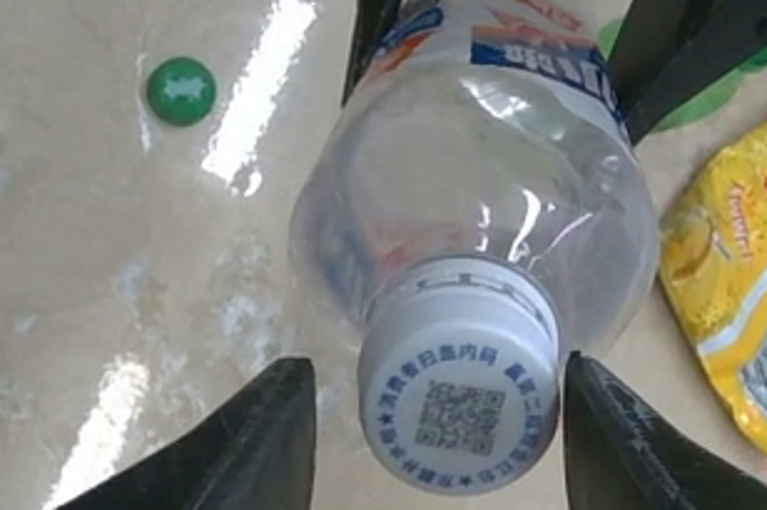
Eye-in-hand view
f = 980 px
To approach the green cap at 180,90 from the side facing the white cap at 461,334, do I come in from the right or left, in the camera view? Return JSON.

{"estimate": "right"}

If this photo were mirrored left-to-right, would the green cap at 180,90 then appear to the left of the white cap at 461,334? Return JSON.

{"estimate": "no"}

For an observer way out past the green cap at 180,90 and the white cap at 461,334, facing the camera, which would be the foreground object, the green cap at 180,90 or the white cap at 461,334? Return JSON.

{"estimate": "the green cap"}

